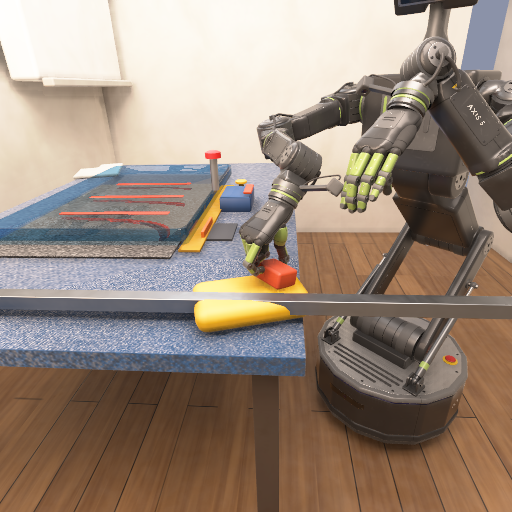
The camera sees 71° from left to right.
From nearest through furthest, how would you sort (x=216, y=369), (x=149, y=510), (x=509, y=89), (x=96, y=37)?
(x=216, y=369) < (x=509, y=89) < (x=149, y=510) < (x=96, y=37)

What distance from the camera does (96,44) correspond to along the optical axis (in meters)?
2.226

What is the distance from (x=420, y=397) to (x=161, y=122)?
2.502 m

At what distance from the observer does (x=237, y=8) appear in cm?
236.4

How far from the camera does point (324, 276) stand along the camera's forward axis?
2.301 metres

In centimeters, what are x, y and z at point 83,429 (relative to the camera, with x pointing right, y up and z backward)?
(-63.4, -63.8, -130.4)

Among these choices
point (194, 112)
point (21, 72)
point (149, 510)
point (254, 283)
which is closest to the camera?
point (254, 283)

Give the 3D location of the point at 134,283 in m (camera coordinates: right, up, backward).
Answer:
(-0.278, -0.063, -0.812)

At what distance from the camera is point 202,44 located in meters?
2.469

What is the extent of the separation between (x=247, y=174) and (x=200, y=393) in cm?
105.5

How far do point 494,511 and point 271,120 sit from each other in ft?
4.136

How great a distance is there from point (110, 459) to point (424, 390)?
105.3 centimetres

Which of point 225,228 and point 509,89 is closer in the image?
point 509,89

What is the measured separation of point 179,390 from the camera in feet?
4.793

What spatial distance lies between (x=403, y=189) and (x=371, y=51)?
1.834 metres

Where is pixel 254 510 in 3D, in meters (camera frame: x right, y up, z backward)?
(-0.004, -0.744, -1.038)

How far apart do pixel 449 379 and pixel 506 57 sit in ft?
8.120

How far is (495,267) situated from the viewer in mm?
2346

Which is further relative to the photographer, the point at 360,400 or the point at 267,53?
the point at 267,53

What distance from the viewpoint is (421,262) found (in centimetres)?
244.2

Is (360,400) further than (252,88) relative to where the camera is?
No

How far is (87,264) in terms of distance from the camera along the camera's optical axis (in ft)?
2.981

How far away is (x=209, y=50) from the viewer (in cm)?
248.2
